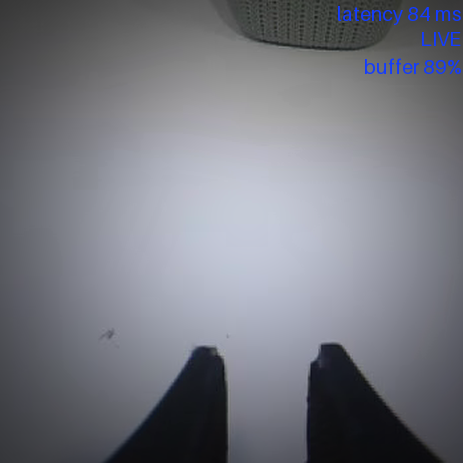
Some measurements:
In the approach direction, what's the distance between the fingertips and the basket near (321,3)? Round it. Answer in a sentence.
The approach depth from the fingertips to the basket near (321,3) is about 39 cm.

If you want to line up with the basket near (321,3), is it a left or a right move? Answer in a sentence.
To reach the basket near (321,3), the hand has to go right.

